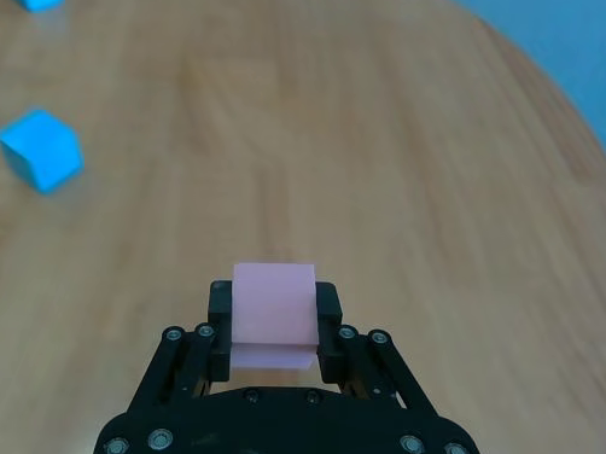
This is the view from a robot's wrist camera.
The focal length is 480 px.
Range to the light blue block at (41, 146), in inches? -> 10.2 inches.
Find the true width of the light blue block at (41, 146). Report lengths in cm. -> 4.2 centimetres.
